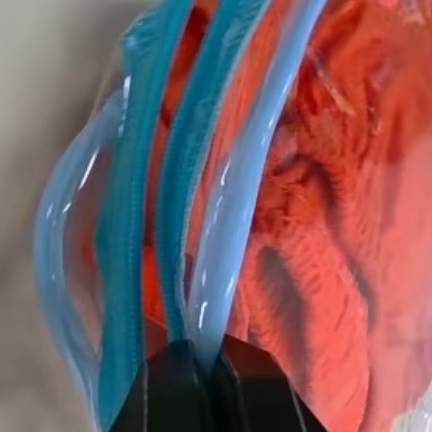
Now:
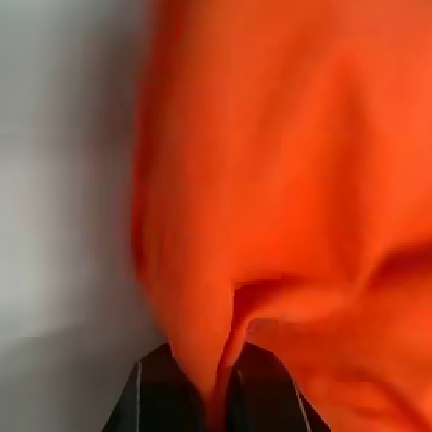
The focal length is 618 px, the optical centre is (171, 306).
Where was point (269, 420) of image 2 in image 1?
on the gripper
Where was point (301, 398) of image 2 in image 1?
on the gripper
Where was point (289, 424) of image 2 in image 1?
on the gripper
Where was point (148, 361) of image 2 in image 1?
on the gripper
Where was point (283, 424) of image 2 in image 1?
on the gripper
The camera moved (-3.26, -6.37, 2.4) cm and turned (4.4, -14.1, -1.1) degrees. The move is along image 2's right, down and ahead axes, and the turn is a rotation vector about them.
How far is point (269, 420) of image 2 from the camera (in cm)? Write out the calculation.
Same point in image 1: it moves with the camera, so can't triangulate
Estimated depth ~ 7.0 cm
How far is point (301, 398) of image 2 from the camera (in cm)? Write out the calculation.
Same point in image 1: it moves with the camera, so can't triangulate
Estimated depth ~ 7.3 cm
